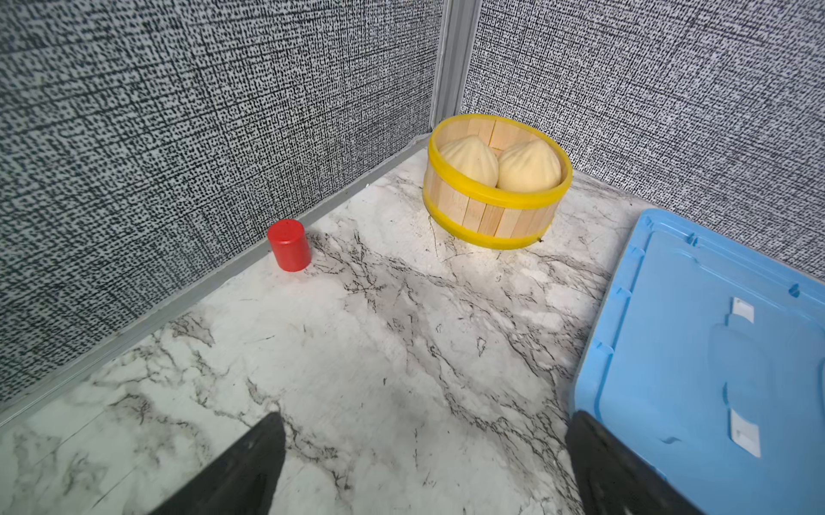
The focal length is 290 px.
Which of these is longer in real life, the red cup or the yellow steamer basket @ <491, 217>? yellow steamer basket
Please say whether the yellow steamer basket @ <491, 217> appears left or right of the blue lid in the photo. left
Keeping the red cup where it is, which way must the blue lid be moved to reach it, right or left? left
